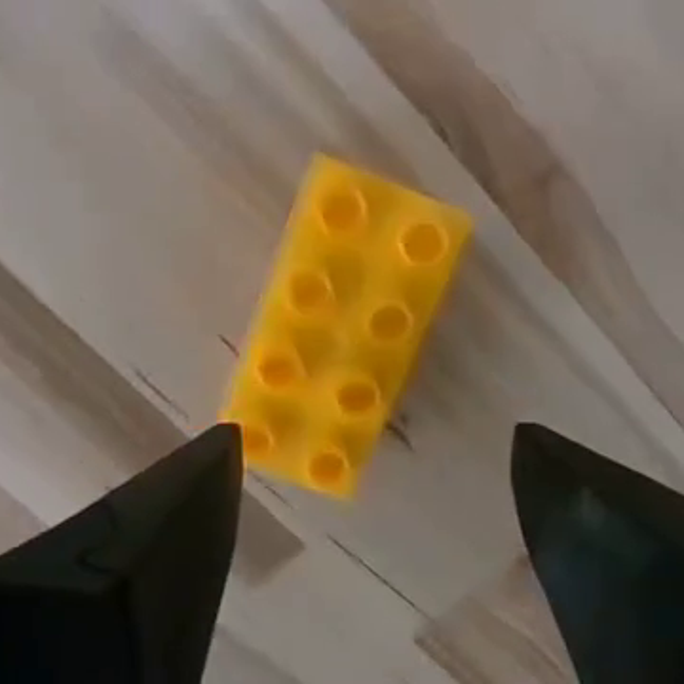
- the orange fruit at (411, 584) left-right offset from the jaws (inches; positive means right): not in this picture
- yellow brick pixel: (342, 325)
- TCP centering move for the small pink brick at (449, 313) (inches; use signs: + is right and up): no small pink brick in this image
